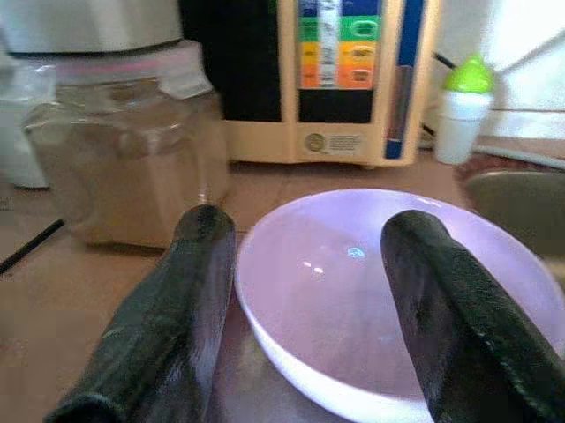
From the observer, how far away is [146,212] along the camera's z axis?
0.845ft

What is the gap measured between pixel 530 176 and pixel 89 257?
1.550 ft

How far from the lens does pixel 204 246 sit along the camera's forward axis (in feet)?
0.26

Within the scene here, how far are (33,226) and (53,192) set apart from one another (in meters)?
0.09

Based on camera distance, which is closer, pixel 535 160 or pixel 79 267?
pixel 79 267

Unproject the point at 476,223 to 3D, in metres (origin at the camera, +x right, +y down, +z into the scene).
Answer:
(0.108, 0.006, 0.200)

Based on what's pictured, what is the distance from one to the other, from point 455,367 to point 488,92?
385 millimetres

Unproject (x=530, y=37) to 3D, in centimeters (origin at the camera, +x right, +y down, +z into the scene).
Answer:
(29.2, -20.9, 41.9)

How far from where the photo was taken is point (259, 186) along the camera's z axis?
0.37 m

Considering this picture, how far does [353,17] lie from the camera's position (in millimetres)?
294

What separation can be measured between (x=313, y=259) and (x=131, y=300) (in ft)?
0.53

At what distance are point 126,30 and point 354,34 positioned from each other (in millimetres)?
184

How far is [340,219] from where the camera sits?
0.23m

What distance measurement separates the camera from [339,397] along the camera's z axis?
126 mm

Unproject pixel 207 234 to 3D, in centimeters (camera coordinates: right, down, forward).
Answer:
(-1.9, 0.5, 8.6)

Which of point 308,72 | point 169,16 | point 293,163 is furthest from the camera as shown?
point 293,163

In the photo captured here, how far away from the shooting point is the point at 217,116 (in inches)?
11.46

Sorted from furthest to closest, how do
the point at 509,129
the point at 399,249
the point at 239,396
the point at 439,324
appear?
the point at 509,129 → the point at 239,396 → the point at 399,249 → the point at 439,324

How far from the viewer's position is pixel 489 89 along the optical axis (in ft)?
1.20

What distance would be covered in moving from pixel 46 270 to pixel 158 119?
0.15 m

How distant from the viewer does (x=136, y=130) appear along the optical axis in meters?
0.23

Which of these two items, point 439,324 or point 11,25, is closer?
point 439,324

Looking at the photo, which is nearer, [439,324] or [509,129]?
[439,324]
